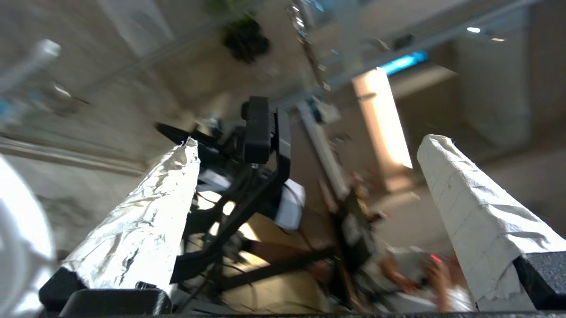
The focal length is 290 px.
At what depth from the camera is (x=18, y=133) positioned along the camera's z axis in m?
0.830

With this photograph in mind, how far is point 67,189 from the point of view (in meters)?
0.993

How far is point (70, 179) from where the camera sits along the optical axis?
3.334 ft

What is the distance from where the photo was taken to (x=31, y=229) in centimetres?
51.9

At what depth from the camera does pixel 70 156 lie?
1010 mm

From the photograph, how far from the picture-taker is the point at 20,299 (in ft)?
1.577

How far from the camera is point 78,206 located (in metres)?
1.004
